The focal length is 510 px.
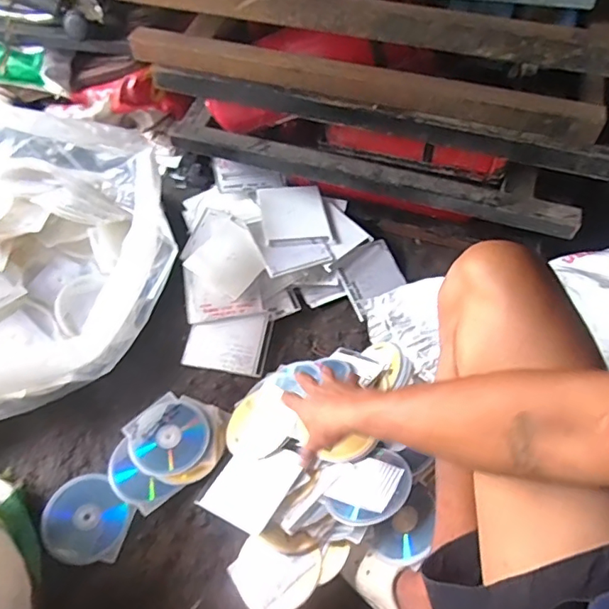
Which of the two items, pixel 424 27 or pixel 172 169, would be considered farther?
pixel 172 169

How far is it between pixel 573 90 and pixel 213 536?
0.828m

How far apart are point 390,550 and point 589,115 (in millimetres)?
628

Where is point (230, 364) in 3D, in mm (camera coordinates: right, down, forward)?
(-126, 102, 866)

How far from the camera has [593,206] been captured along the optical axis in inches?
43.58

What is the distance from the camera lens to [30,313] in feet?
2.568

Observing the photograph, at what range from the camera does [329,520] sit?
66.2 cm

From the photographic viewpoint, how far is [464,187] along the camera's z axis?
819 millimetres

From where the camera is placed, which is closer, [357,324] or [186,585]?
[186,585]

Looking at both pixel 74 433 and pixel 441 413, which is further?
pixel 74 433

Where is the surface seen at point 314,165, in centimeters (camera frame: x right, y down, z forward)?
(1.6, -23.5, 86.5)

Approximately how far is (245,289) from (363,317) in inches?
8.49

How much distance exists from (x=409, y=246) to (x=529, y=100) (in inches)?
14.45

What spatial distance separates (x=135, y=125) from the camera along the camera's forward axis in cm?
101.6

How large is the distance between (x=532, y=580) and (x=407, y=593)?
0.207 metres

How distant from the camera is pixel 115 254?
2.792 feet

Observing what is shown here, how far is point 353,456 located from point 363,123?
486 millimetres

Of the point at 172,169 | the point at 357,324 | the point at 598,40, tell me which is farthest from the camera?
the point at 172,169

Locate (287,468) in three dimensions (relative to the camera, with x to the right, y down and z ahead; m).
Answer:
(-0.024, 0.232, 0.720)

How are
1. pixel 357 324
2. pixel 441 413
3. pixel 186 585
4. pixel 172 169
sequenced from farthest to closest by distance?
pixel 172 169 → pixel 357 324 → pixel 186 585 → pixel 441 413

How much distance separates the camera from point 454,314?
525 mm

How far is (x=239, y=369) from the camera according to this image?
33.96 inches

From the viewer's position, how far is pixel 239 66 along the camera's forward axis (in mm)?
779
